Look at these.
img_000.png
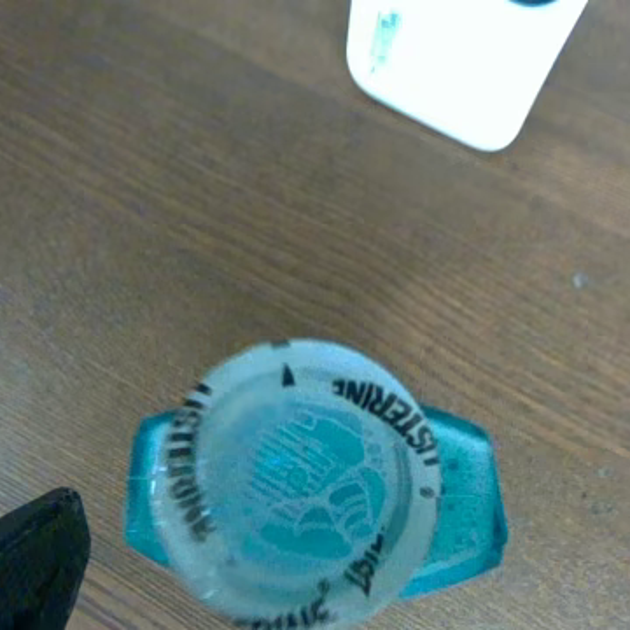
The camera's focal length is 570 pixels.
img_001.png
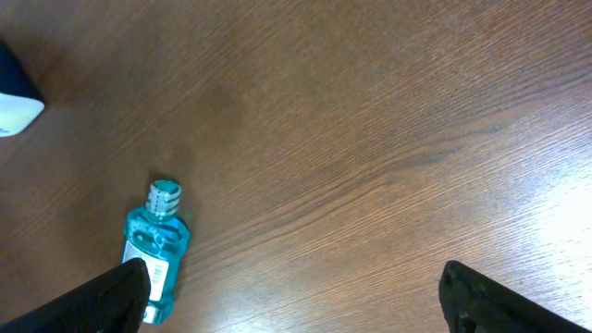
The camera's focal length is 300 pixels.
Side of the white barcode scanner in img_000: right.
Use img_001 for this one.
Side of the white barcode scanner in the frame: left.
